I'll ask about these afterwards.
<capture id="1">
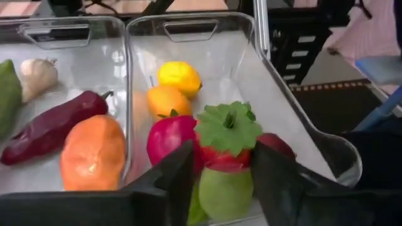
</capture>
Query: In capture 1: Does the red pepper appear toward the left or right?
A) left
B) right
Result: A
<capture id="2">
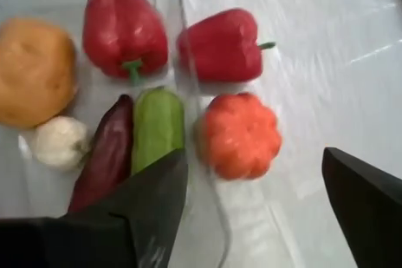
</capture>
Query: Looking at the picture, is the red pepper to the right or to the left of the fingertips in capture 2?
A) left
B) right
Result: A
